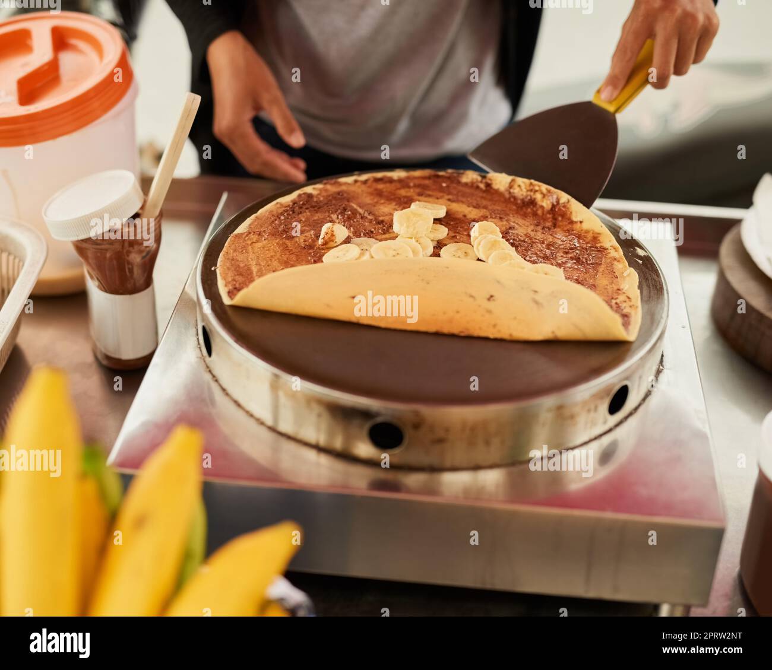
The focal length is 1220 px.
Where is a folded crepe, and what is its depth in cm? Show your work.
Position in the image: (433, 278)
Endpoints: (226, 244), (633, 272)
Size in pixels = √((633 - 226)² + (272 - 244)²) = 408 px
Real size ≈ 35.4 cm
Depth = focal length · real size / size in pixels = 1220 · 35.4 / 408 = 105.9 cm
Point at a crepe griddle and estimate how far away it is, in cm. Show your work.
Position in the image: (418, 357)
Endpoints: (206, 349), (658, 361)
Size in pixels = √((658 - 206)² + (361 - 349)²) = 452 px
Real size ≈ 36.0 cm
Depth = focal length · real size / size in pixels = 1220 · 36.0 / 452 = 97.2 cm
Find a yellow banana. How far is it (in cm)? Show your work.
Position in the image: (151, 531)
Endpoints: (120, 615), (189, 428)
Size in pixels = √((189 - 120)² + (615 - 428)²) = 199 px
Real size ≈ 11.7 cm
Depth = focal length · real size / size in pixels = 1220 · 11.7 / 199 = 71.7 cm
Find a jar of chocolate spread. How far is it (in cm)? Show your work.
Position in the image: (113, 262)
Endpoints: (92, 174), (134, 369)
Size in pixels = √((134 - 92)² + (369 - 174)²) = 199 px
Real size ≈ 17.7 cm
Depth = focal length · real size / size in pixels = 1220 · 17.7 / 199 = 108.5 cm
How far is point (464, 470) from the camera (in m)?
0.942
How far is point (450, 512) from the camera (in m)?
0.917
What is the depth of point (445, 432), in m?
0.923
